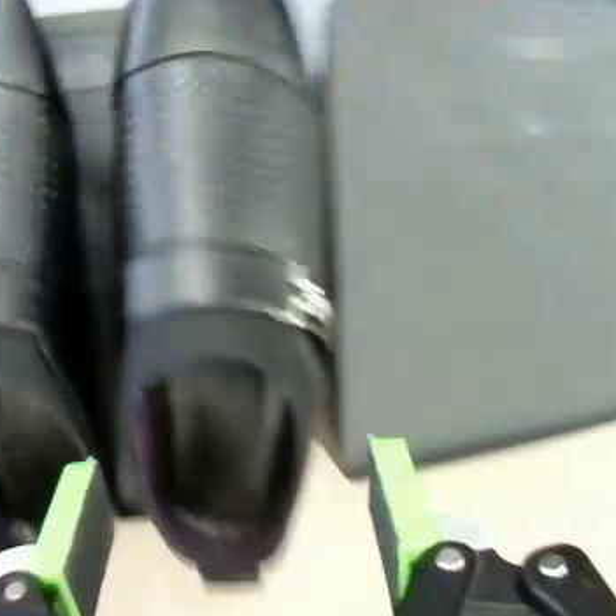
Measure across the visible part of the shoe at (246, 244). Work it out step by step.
True size ≈ 7.4 cm
Opposite edges: (123, 246), (323, 244)
Size in pixels = √((323 − 123)² + (246 − 244)²) = 200 px
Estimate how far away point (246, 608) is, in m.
0.392
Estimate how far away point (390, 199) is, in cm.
29.4
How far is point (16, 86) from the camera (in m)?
0.227
